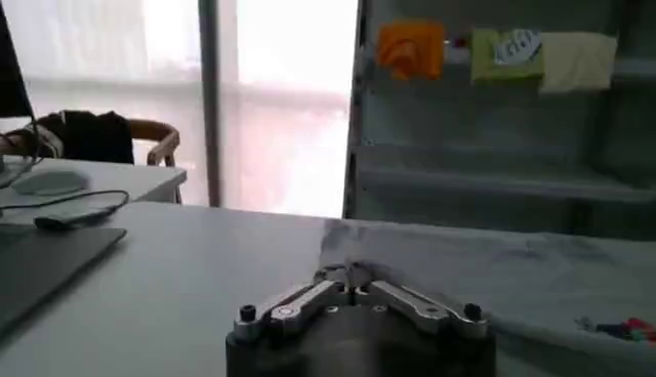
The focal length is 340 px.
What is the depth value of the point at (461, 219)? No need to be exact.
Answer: Approx. 143 cm.
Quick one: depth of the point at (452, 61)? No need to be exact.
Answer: Approx. 95 cm.
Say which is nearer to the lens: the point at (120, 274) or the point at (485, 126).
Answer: The point at (120, 274).
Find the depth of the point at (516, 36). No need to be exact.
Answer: Approx. 92 cm.
